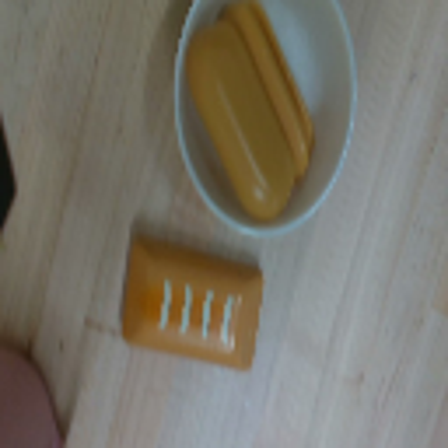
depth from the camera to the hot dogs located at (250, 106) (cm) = 26.7
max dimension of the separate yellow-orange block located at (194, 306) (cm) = 9.0
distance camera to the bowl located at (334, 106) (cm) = 29.5
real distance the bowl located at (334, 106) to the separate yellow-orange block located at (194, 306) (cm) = 13.9
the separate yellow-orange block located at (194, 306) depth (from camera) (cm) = 29.0
